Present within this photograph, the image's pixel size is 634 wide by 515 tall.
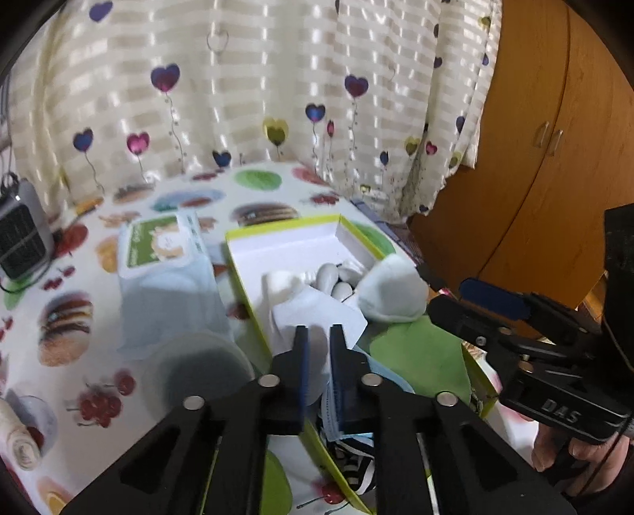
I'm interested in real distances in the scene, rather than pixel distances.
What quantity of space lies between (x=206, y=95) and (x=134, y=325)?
0.444m

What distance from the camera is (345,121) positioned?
56.7 cm

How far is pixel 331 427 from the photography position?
0.364 feet

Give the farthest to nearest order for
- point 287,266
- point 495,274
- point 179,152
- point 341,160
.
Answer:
1. point 495,274
2. point 341,160
3. point 179,152
4. point 287,266

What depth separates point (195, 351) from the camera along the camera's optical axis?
125 mm

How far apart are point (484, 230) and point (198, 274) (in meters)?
0.928

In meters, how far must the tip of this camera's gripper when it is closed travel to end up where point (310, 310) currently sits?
0.020

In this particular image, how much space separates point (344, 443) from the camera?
4.74 inches

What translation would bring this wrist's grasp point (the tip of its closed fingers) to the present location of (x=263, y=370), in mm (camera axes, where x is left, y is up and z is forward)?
(43, -48, 53)

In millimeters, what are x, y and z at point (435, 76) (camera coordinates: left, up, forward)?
(-380, 615, 525)

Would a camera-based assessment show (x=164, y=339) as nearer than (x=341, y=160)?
Yes

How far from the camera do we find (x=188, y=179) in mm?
403

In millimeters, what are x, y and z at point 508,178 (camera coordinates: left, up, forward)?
(-663, 312, 604)

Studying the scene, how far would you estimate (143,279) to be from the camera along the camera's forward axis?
14.2 cm

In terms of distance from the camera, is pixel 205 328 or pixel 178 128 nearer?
pixel 205 328

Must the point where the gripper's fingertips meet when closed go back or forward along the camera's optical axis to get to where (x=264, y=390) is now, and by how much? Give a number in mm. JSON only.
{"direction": "back", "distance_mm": 58}

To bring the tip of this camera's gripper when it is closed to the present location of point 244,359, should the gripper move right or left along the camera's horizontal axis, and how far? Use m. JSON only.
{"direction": "left", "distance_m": 0.041}

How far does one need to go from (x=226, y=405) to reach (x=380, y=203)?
82.5cm

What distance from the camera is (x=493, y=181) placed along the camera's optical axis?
0.660 meters

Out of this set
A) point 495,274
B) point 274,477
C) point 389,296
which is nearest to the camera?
point 274,477

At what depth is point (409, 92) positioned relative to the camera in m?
0.544

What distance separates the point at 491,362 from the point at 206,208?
1.248 ft

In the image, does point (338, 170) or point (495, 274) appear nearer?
point (338, 170)

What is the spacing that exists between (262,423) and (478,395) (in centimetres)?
20.5

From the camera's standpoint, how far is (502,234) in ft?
2.247

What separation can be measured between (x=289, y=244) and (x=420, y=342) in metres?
0.191

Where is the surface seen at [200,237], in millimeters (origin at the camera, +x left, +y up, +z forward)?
(103, 29, 199)
